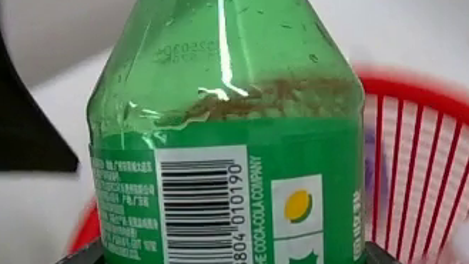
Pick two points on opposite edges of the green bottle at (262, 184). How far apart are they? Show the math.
Actual span ~ 5.6 cm
Opposite edges: (96, 188), (362, 182)
Span in pixels = sqrt((362 - 96)**2 + (188 - 182)**2) = 266 px
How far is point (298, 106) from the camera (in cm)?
10.5
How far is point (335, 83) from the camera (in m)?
0.112
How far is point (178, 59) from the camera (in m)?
0.106
